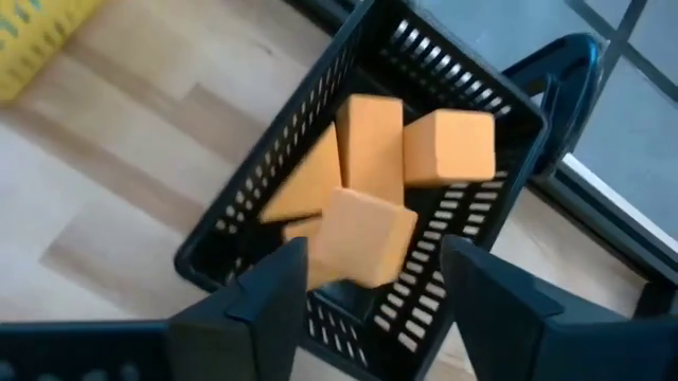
How far apart are the fingertips and the orange block at (360, 238)?
roughly 2.6 cm
